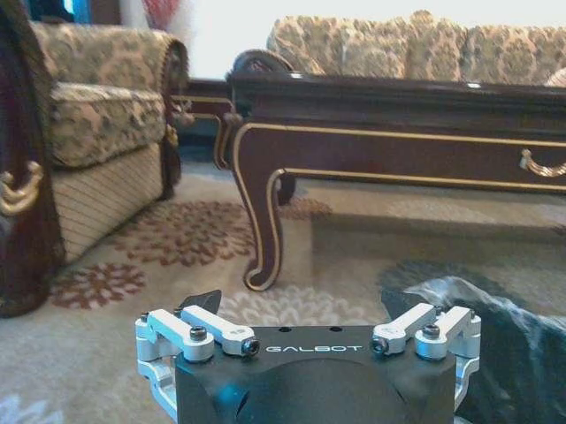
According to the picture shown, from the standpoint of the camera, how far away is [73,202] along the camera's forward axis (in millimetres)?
872

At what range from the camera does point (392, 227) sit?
1361mm

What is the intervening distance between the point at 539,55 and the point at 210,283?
2549 millimetres

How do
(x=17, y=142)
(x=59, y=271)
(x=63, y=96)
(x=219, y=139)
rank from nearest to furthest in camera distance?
1. (x=17, y=142)
2. (x=63, y=96)
3. (x=59, y=271)
4. (x=219, y=139)

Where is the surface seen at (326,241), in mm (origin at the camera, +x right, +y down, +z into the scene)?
(145, 86, 1201)

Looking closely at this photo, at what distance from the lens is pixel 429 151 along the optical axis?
74.3 cm

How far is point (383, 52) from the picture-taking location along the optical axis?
216.8 cm

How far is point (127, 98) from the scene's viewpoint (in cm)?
98.9

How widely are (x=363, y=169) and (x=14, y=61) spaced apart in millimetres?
701

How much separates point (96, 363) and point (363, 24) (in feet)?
7.881

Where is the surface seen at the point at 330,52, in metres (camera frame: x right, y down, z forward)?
(0.300, -1.081, 2.283)

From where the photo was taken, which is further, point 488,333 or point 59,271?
point 59,271

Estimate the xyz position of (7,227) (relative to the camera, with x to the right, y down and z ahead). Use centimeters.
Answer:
(-53.7, 2.1, 67.0)

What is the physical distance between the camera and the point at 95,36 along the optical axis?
1.299m

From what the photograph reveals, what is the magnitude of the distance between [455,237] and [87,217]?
122.1 centimetres

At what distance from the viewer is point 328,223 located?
53.85 inches

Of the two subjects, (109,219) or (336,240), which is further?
(336,240)

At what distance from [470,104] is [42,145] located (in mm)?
885

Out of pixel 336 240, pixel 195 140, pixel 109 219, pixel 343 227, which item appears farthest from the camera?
pixel 195 140

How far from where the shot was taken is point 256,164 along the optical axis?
2.553 ft

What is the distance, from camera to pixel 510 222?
4.873ft

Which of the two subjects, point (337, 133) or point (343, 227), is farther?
point (343, 227)

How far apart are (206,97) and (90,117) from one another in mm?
1220
